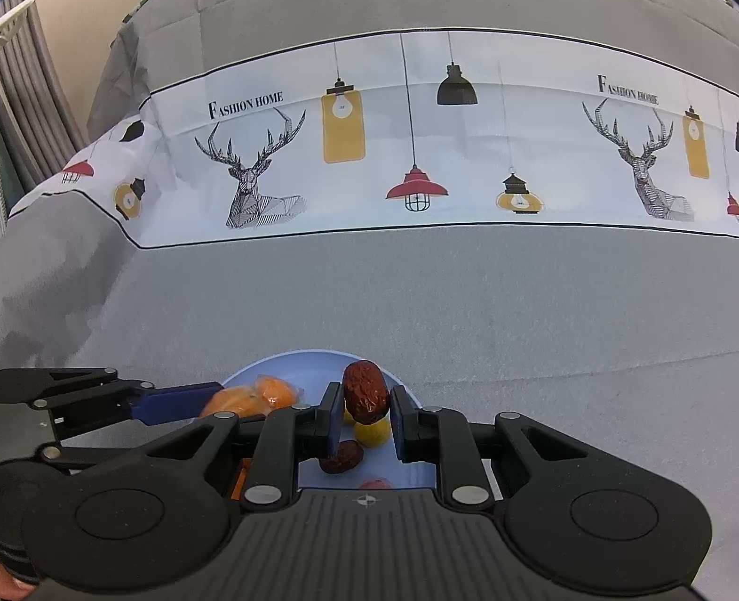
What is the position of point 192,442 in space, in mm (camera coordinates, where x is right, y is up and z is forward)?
(-45, -36, 76)

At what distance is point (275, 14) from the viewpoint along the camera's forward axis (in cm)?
38.7

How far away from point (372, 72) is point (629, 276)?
0.43 meters

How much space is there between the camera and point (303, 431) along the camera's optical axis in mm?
94

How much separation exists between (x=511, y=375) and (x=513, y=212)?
231 millimetres

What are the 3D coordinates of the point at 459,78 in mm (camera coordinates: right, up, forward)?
(126, 312, 410)

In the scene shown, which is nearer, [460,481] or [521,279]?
[460,481]

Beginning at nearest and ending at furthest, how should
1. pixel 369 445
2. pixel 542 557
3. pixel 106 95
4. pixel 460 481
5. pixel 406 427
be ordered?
pixel 542 557 → pixel 460 481 → pixel 406 427 → pixel 369 445 → pixel 106 95

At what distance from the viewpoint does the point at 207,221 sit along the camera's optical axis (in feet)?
1.59

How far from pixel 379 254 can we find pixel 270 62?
1.164 ft

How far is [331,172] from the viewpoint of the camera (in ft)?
1.56

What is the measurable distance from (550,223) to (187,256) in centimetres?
48.3

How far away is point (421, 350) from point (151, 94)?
1.952 feet

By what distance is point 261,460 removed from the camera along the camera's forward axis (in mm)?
68

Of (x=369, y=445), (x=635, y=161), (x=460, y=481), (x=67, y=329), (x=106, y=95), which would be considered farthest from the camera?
(x=106, y=95)

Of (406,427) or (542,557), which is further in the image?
(406,427)

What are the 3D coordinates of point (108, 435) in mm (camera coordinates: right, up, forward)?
(-267, -136, 266)

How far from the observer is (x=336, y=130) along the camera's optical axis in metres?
0.47

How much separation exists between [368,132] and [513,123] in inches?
8.20

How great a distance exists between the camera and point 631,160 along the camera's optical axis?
0.40 meters

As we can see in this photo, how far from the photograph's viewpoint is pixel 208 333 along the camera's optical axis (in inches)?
13.60

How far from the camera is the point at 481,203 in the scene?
0.43m

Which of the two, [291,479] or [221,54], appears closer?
[291,479]
